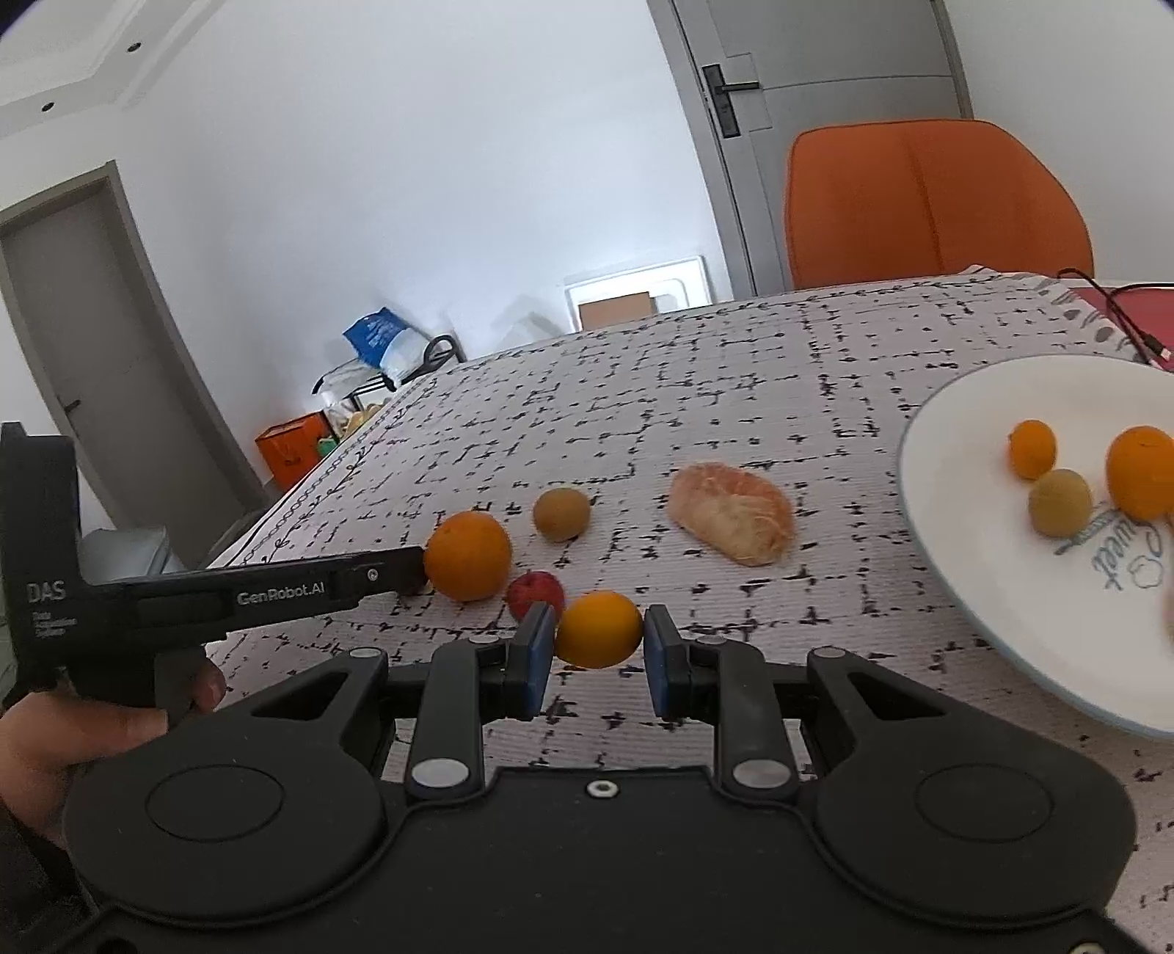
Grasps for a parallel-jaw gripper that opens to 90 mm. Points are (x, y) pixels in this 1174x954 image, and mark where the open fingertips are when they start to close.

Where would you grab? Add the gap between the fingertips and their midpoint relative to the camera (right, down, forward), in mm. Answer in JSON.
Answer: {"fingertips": [[523, 559], [607, 492]], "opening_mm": 56, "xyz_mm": [-18, 19, 266]}

